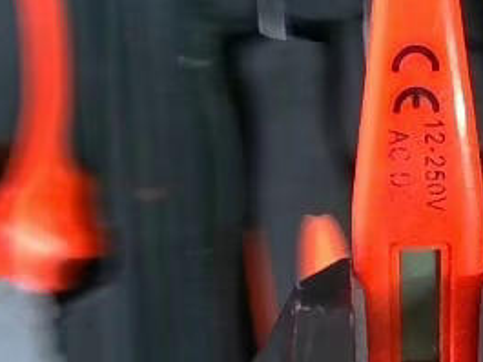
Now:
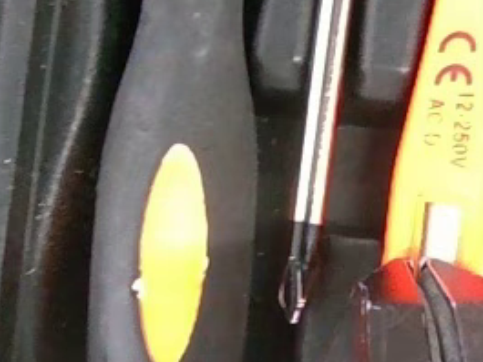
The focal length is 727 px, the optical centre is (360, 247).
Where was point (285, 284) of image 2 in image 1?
moved
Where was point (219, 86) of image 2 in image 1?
[325, 171]
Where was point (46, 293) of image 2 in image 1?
[239, 333]
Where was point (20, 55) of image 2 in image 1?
[196, 181]
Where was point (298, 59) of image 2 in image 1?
hidden
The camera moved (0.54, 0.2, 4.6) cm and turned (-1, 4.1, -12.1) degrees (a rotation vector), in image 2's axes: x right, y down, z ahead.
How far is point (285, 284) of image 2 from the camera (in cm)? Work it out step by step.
In image 1: it moved, so can't triangulate
Depth: about 10.4 cm
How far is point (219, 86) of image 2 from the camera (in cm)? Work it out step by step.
In image 1: (325, 171)
Lens distortion: small
Without the rotation = (325, 171) rotated by (1, -4.1, 12.1) degrees = (291, 147)
Parallax in x = 291 - 219 = 72 px
Pixels from centre = 291 - 360 = -69 px
Depth = (focal length * move right - pixels from centre * move ahead) / parallax = (727 * 0.54 - (-69) * 4.6) / 72 = (392.58 - (-317.4)) / 72 = 709.98 / 72 = 9.9 cm
